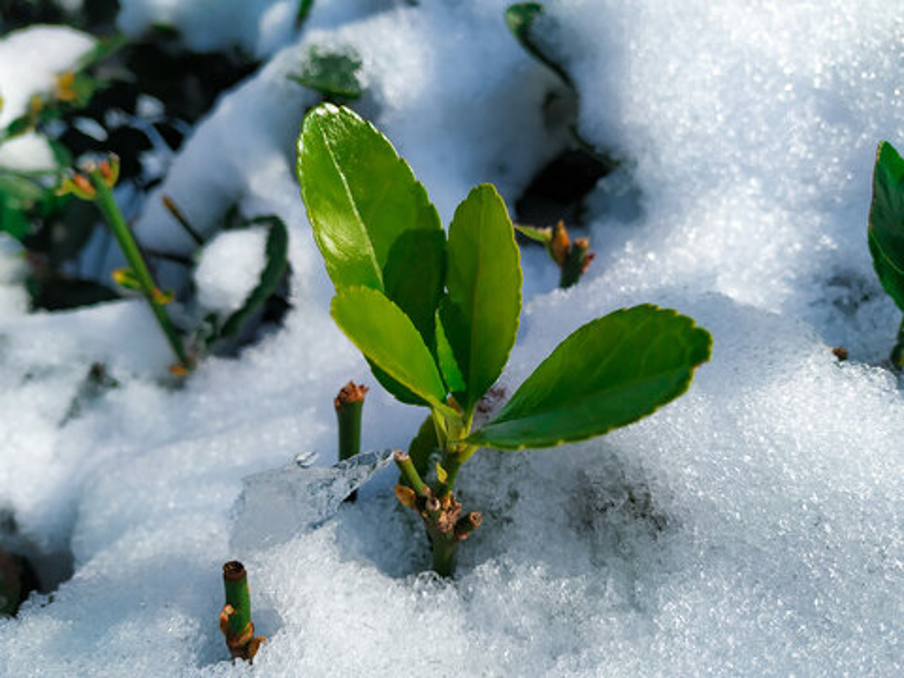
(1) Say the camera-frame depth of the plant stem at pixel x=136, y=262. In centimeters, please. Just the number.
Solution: 34.6
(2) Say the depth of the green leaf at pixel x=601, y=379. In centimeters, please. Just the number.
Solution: 22.1
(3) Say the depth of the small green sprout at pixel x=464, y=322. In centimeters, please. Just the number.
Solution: 24.6
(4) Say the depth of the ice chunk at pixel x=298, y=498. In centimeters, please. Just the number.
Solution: 26.9
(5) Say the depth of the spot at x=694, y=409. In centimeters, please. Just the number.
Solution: 28.2
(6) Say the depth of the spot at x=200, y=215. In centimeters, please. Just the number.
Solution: 40.5
